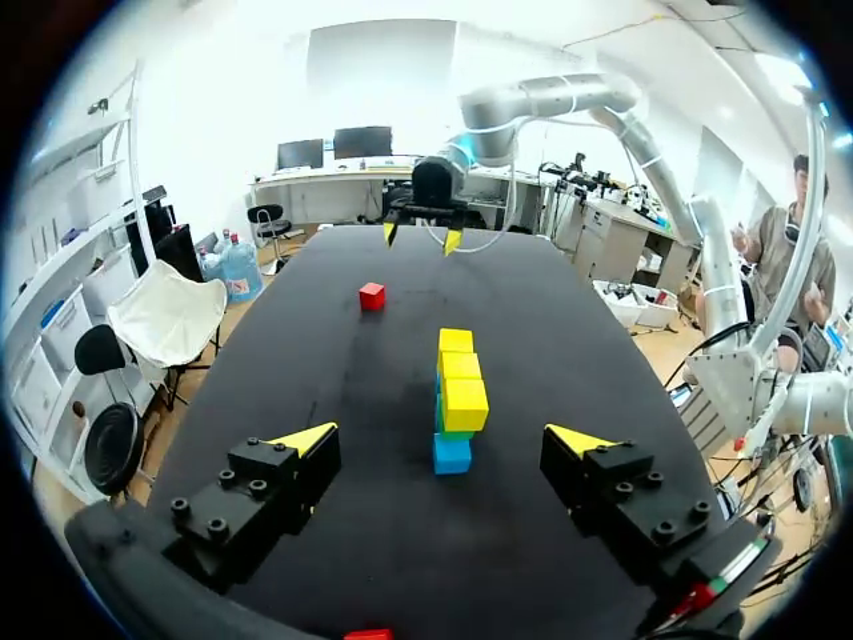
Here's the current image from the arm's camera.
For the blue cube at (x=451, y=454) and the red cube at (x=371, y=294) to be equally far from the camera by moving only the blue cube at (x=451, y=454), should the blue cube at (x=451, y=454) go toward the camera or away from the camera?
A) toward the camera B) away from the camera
B

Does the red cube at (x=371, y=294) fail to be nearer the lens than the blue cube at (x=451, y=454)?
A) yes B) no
A

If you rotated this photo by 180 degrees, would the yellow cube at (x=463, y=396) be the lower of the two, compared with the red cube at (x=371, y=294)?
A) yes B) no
B

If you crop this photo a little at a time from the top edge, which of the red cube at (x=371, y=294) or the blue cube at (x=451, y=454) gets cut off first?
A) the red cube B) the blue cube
A

